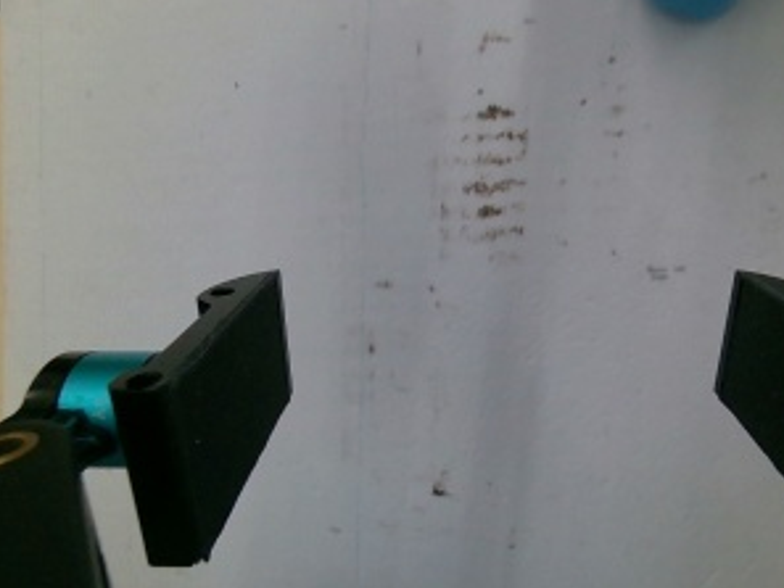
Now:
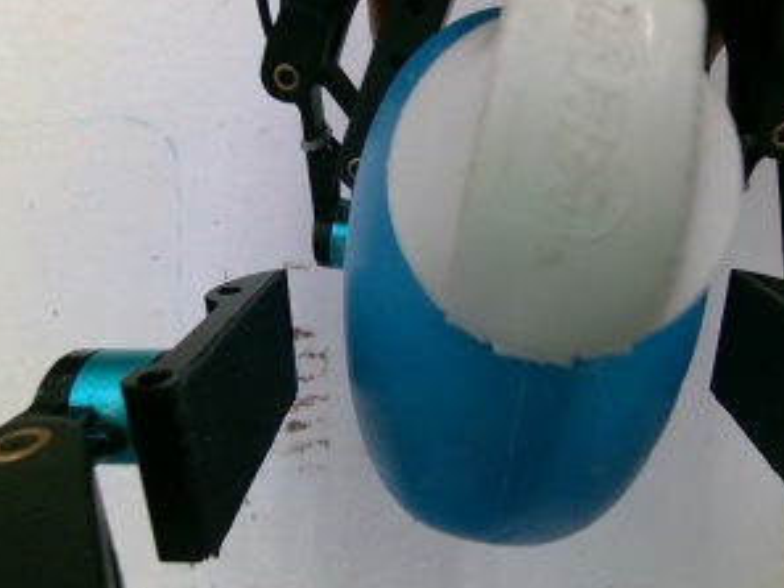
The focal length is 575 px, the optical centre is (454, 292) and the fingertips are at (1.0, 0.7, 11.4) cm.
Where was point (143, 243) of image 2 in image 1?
[332, 11]
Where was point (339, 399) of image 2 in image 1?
[538, 184]
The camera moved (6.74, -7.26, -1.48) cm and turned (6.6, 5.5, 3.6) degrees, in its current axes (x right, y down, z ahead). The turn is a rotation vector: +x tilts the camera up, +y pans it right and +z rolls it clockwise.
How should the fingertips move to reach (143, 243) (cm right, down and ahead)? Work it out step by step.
In image 1: (332, 11)
Lens distortion: small
Without the rotation = (332, 11) rotated by (-6.6, -5.5, -3.6) degrees = (265, 92)
Parallax in y = 92 - 243 = -151 px
Pixels from centre = 92 - 292 = -200 px
Depth = (focal length · move down - pixels from centre · move ahead) / parallax = (575 · (-7.26) - (-200) · (-1.48)) / (-151) = (-4174.5 - 296) / (-151) = -4470.5 / (-151) = 29.6 cm
Right of the camera = (x - centre x) · depth / focal length = (143 - 454) · 29.6 / 575 = -16.0 cm
Down from the camera = (y - centre y) · depth / focal length = (243 - 292) · 29.6 / 575 = -2.5 cm
Offset = (right, down, depth) - fingertips = (-16.0, -2.5, 29.6) - (1.0, 0.7, 11.4) = (-17.0, -3.2, 18.2) cm
Is that point where the fingertips would close? no
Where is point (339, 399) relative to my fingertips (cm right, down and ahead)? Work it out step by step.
In image 1: (538, 184)
Lens distortion: small
Without the rotation = (538, 184) rotated by (-6.6, -5.5, -3.6) degrees = (477, 249)
Parallax in y = 249 - 399 = -150 px
Pixels from centre = 249 - 292 = -43 px
Depth = (focal length · move down - pixels from centre · move ahead) / parallax = (575 · (-7.26) - (-43) · (-1.48)) / (-150) = (-4174.5 - 63.64) / (-150) = -4238.14 / (-150) = 28.3 cm
Right of the camera = (x - centre x) · depth / focal length = (339 - 454) · 28.3 / 575 = -5.7 cm
Down from the camera = (y - centre y) · depth / focal length = (399 - 292) · 28.3 / 575 = 5.3 cm
Offset = (right, down, depth) - fingertips = (-5.7, 5.3, 28.3) - (1.0, 0.7, 11.4) = (-6.7, 4.6, 16.9) cm
Is that point where the fingertips would close? no
